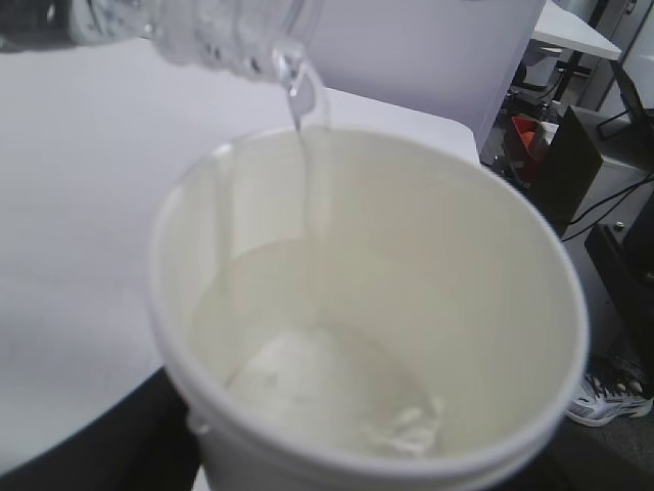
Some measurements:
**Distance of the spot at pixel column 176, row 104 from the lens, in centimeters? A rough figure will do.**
51 centimeters

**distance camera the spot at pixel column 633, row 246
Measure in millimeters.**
336 millimeters

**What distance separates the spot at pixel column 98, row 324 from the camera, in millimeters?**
268 millimeters

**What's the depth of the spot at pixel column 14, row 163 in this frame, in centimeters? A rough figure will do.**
37 centimeters

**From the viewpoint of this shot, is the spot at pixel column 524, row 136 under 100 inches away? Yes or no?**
yes

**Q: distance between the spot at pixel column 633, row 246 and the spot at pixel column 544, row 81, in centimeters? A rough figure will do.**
308 centimeters

